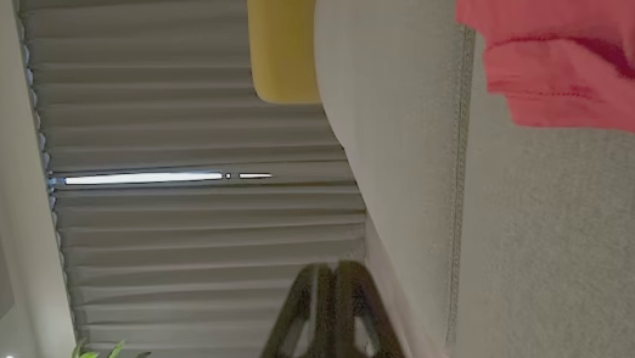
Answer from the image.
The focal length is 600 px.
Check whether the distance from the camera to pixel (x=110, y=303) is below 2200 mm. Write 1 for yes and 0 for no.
0

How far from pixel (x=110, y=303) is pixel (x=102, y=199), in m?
0.736 m

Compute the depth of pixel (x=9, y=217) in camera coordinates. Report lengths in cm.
374.9 cm

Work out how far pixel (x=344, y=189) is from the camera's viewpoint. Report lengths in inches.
150.4 in

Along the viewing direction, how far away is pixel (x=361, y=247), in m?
3.880 m

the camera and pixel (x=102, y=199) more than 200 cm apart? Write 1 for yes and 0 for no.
1

